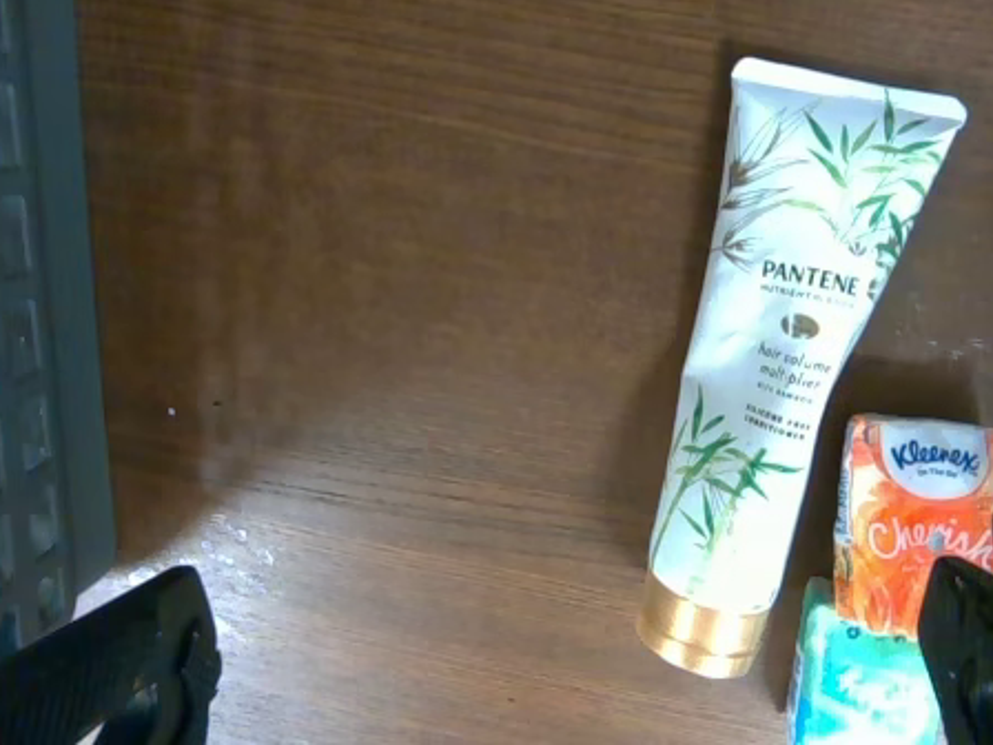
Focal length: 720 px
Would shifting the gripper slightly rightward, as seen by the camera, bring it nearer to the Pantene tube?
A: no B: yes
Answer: B
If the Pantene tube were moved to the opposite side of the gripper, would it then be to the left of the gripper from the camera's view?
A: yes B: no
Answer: A
